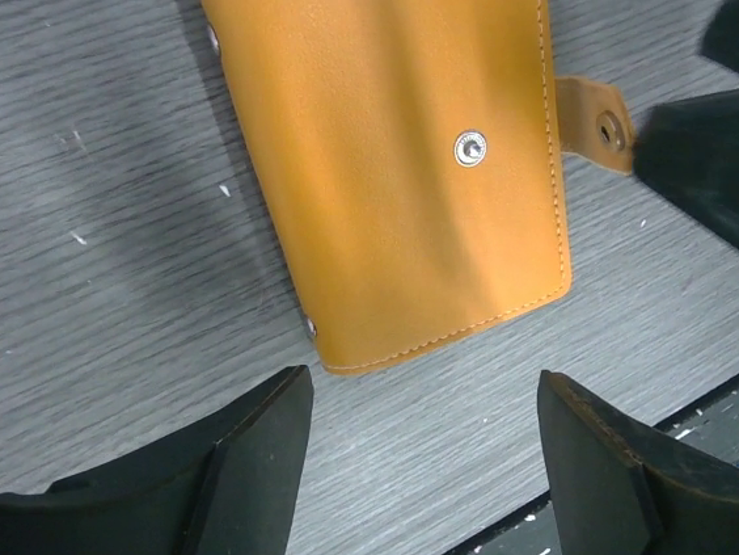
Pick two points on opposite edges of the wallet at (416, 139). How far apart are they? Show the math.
Real size ≈ 8.1 cm
Endpoints: (263, 191), (592, 81)
Size in the image = √((592 - 263)² + (191 - 81)²) = 347 px
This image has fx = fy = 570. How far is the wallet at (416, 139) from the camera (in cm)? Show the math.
Depth = focal length · real size / size in the image = 570 · 8.1 / 347 = 13.3 cm
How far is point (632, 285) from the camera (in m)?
0.218
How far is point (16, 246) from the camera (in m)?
0.126
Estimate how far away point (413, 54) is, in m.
0.124
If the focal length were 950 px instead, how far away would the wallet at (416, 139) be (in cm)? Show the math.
Depth = focal length · real size / size in the image = 950 · 8.1 / 347 = 22.2 cm
